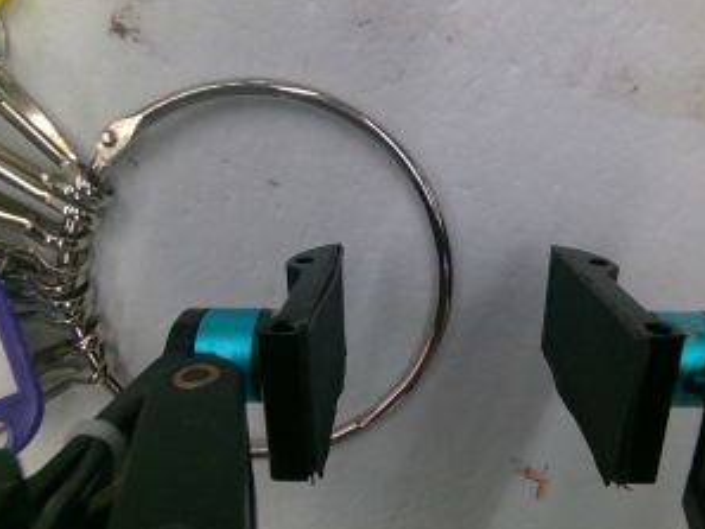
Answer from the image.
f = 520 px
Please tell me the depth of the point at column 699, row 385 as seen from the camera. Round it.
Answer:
Roughly 7 cm.
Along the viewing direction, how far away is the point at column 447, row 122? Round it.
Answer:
Approximately 10 cm.
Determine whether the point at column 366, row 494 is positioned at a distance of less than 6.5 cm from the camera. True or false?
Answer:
False
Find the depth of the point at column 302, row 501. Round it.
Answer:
About 13 cm.
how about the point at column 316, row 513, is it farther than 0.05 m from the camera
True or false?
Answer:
True
